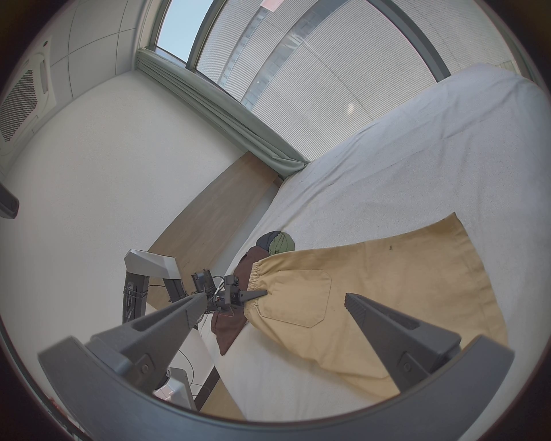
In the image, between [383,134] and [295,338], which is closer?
[295,338]

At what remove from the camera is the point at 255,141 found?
1.218m

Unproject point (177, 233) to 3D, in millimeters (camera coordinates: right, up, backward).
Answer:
(-634, -82, -861)

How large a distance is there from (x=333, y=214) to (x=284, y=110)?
110.2cm

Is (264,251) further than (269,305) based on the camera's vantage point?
Yes

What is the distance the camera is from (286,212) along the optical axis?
2.674ft

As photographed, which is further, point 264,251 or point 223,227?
point 223,227

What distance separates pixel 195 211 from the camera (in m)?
0.967

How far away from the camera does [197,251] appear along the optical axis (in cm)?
89.3

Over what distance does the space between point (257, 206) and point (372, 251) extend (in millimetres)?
1074

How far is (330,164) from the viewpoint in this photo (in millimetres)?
829

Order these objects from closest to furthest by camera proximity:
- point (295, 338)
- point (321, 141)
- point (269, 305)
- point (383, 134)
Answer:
1. point (295, 338)
2. point (269, 305)
3. point (383, 134)
4. point (321, 141)

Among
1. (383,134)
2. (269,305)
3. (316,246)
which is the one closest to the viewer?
(269,305)

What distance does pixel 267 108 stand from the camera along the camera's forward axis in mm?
1112

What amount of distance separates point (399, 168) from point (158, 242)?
1.220 m

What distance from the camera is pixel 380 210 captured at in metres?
0.328

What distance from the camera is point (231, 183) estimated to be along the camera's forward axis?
1.184 meters

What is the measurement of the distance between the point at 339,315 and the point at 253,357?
10.55 inches

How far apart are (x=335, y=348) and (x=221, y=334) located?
46.7cm

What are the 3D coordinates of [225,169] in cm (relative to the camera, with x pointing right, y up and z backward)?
(-41.3, 43.6, -119.3)

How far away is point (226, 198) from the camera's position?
112.2cm

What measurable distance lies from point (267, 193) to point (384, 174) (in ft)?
3.451

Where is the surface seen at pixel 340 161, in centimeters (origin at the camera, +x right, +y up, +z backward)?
(35.7, 32.3, -73.8)
